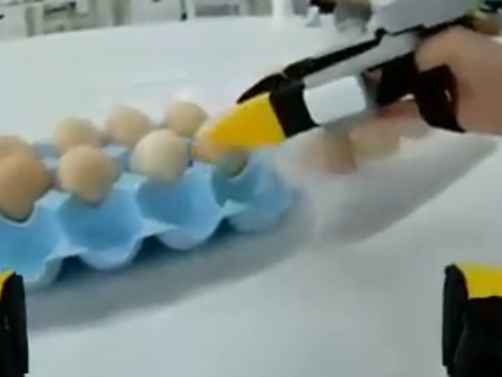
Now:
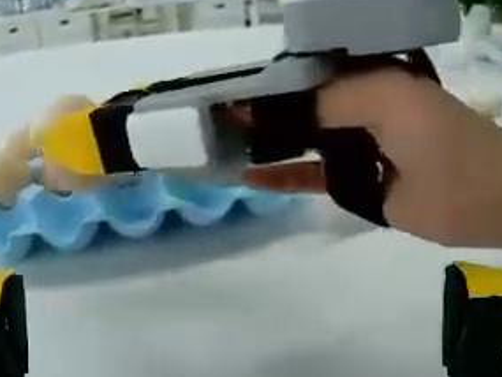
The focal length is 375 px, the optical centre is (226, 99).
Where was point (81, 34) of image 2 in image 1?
[16, 29]
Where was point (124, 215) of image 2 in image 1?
[95, 245]
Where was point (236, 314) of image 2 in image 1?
[242, 350]
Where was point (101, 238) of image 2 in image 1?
[65, 276]
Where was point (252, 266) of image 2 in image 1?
[247, 292]
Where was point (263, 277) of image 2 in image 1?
[261, 304]
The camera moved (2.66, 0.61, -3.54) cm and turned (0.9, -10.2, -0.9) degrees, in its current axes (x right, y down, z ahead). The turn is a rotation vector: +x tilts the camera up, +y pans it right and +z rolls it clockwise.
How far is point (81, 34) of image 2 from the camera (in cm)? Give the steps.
In image 1: (16, 29)
Lens distortion: too large to triangulate
Estimated depth ≈ 260.7 cm
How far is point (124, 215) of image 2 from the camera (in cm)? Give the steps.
In image 1: (95, 245)
Lens distortion: too large to triangulate
Estimated depth ≈ 23.7 cm
